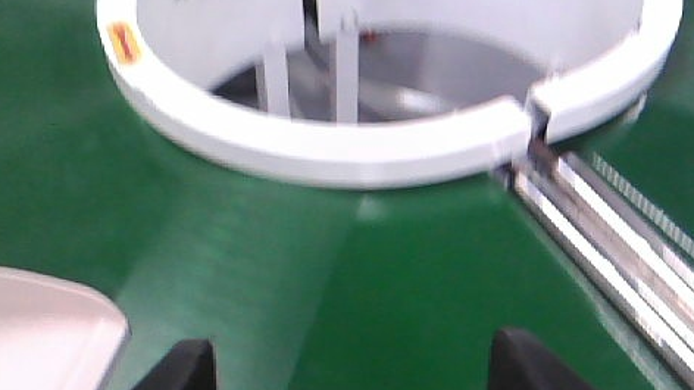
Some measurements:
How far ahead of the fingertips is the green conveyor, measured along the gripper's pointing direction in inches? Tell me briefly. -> Looks like 15.3 in.
